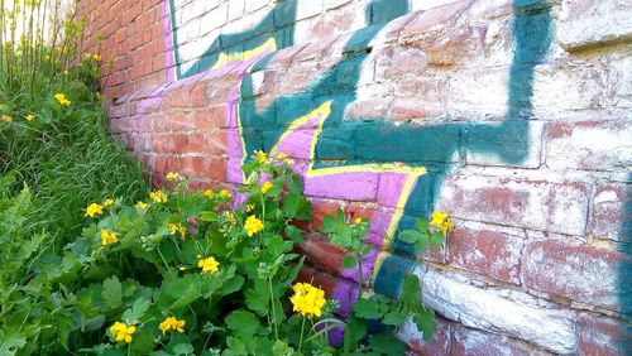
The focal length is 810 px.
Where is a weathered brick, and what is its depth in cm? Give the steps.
Position in the image: (517, 202)
Opposite edges: (441, 193), (587, 211)
Apparent size = sqrt((587 - 441)^2 + (211 - 193)^2) = 147 px
Real size ≈ 21.1 cm
Distance from the camera = focal length * real size / apparent size = 810 * 21.1 / 147 = 116.3 cm
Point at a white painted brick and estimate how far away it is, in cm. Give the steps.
Position in the image: (502, 162)
Opposite edges: (468, 163), (541, 142)
Apparent size = sqrt((541 - 468)^2 + (163 - 142)^2) = 76 px
Real size ≈ 10.9 cm
Distance from the camera = focal length * real size / apparent size = 810 * 10.9 / 76 = 116.2 cm
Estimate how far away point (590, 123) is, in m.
1.099
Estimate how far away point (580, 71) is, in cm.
111.6
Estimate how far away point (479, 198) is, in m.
1.216
